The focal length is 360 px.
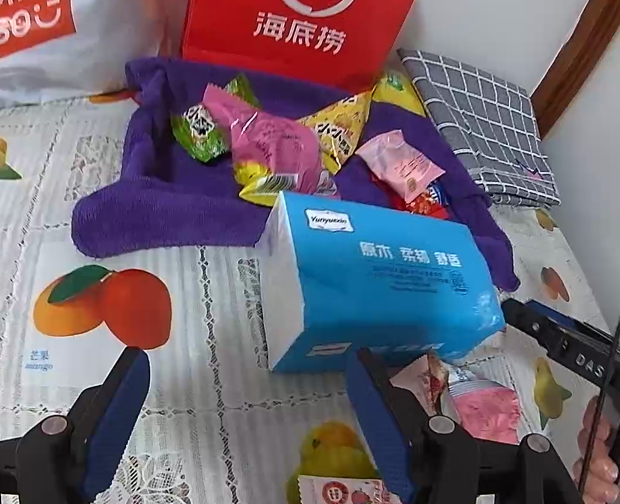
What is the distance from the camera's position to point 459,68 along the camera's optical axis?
0.483 meters

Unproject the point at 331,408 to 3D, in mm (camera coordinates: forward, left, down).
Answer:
(196, -15, 90)

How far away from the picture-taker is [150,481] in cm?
13.4

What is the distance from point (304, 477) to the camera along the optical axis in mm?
147

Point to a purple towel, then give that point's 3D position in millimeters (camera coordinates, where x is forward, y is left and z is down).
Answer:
(160, 200), at (194, 86, -30)

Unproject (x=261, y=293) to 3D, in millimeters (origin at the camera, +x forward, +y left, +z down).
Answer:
(223, 30, 26)

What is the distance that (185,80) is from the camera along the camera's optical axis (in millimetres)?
315

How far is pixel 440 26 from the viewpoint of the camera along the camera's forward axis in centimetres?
45.5

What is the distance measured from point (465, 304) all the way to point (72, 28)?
0.363 meters

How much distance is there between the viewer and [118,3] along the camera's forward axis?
22.1 cm

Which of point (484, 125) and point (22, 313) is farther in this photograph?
point (484, 125)

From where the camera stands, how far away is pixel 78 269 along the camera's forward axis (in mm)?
182

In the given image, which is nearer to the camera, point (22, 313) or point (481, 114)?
point (22, 313)

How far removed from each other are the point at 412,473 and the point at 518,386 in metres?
0.267

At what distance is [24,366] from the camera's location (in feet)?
0.451

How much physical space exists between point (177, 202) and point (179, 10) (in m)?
0.310

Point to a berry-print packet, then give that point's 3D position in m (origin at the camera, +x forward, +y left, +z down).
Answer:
(347, 501), at (0.143, -0.024, 0.119)

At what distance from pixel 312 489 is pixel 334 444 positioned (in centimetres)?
4.1

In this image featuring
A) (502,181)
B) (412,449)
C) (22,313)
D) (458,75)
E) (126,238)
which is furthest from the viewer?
(458,75)

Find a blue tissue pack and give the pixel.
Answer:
(383, 288)
